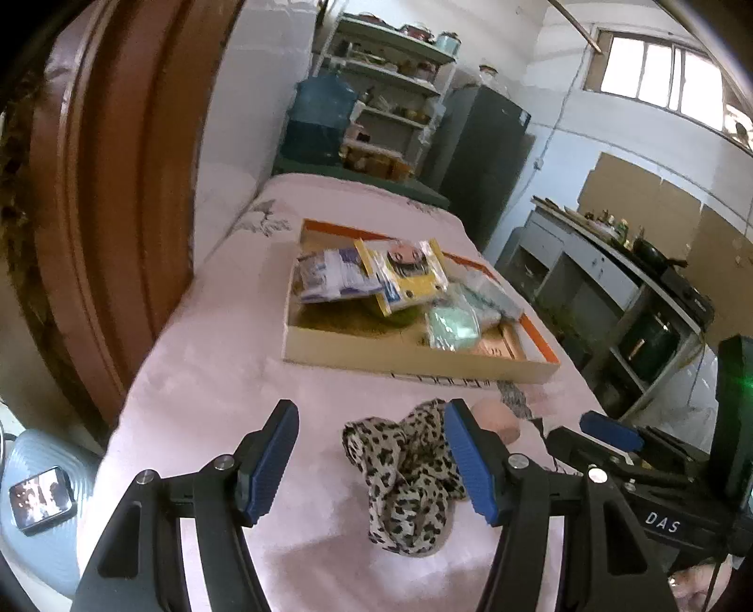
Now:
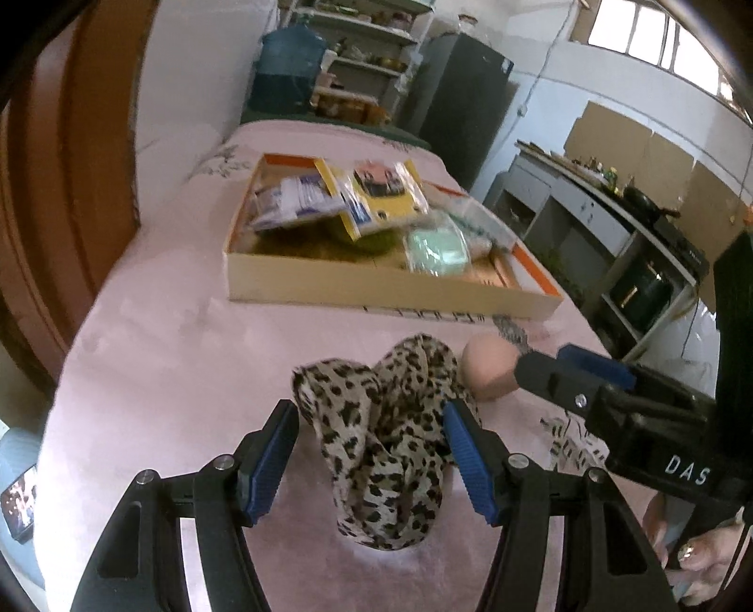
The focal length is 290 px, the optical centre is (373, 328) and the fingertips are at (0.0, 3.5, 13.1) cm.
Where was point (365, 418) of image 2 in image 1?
[396, 460]
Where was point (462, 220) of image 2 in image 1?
[476, 294]
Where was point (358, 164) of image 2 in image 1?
[390, 245]
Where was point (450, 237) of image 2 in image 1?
[464, 315]
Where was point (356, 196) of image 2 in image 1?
[389, 276]
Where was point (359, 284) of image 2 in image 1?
[388, 355]
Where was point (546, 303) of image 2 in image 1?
[546, 369]
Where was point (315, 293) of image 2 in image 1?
[354, 361]
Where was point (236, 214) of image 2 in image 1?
[289, 286]
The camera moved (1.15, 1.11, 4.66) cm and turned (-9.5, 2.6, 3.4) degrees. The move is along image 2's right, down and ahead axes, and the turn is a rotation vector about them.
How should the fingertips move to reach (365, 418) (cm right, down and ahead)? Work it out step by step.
Same point in image 1: (396, 460)
Lens distortion: too large to triangulate
Estimated depth ≈ 10.1 cm
Right of the camera = (x - centre x) * depth / focal length = (365 - 373) * 10.1 / 290 = -0.3 cm
Down from the camera = (y - centre y) * depth / focal length = (418 - 328) * 10.1 / 290 = 3.1 cm
Offset = (right, down, depth) - fingertips = (-0.3, 3.1, 10.1) - (0.0, 3.5, 13.1) = (-0.3, -0.4, -3.0) cm
Between the fingers? maybe
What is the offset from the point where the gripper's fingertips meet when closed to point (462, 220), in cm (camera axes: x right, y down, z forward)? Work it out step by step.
Same point in image 1: (476, 294)
Lens distortion: too large to triangulate
Estimated depth ≈ 28.2 cm
Right of the camera ≈ 9.5 cm
Down from the camera ≈ -11.5 cm
Offset = (right, down, depth) - fingertips = (9.5, -11.5, 28.2) - (0.0, 3.5, 13.1) = (9.5, -15.0, 15.1) cm
Between the fingers? no
